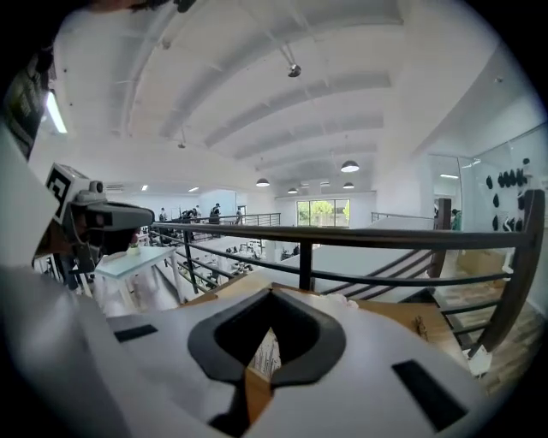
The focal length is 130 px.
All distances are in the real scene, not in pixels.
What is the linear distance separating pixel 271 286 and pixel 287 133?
4.59 m

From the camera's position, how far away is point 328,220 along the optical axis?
6.13 m

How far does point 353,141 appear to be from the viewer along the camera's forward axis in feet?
12.27

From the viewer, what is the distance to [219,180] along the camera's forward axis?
4.69 metres

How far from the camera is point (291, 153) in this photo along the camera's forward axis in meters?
4.92

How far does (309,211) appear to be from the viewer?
6.52m

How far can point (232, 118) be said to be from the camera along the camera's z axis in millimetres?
2895

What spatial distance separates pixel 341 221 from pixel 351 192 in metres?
1.51

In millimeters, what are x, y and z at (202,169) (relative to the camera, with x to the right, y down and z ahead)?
(-2548, -1934, 4113)

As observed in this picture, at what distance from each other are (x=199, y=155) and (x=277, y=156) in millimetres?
3062

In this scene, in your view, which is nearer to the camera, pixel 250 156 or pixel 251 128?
pixel 251 128

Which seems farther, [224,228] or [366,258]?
[366,258]

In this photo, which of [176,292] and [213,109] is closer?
[176,292]

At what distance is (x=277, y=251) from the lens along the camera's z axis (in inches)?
321.55

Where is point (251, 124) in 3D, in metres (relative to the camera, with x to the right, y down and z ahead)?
(-0.650, -2.874, 3.191)

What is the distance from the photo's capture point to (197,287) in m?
1.39

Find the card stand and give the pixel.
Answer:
(267,351)

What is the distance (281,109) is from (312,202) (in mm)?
4576
